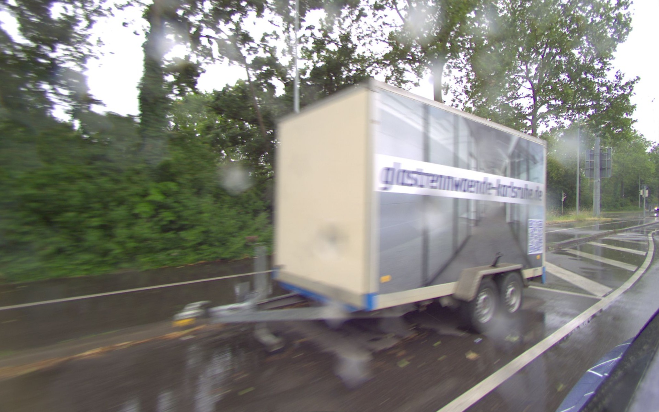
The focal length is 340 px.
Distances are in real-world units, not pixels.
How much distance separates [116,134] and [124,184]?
189cm

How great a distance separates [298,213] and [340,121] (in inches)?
50.5

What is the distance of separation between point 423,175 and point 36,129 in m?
8.63

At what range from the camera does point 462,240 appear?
162 inches

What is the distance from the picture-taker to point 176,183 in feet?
28.6

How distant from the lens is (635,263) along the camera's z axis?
28.8ft

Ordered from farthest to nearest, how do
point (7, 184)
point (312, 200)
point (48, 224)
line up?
point (48, 224) → point (7, 184) → point (312, 200)

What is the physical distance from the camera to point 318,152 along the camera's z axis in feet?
13.3

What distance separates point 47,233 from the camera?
6.29m

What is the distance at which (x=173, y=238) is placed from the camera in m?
7.63

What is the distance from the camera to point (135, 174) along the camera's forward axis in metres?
7.57

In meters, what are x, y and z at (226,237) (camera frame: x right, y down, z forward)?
(-2.56, 0.87, 8.81)

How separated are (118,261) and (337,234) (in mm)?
5309

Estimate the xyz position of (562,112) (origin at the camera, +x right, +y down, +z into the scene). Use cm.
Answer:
(1418, -518, 2041)

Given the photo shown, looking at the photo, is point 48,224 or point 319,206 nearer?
point 319,206

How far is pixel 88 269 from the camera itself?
634cm

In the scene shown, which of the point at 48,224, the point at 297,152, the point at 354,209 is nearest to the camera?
the point at 354,209

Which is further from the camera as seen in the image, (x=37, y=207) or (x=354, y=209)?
(x=37, y=207)

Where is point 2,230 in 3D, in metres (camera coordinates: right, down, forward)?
(-5.55, 0.48, 5.87)

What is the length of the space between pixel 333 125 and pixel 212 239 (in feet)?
17.3

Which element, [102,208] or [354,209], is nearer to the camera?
[354,209]

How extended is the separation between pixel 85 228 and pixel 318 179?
17.3 feet

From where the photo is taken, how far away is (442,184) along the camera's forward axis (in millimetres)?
3911
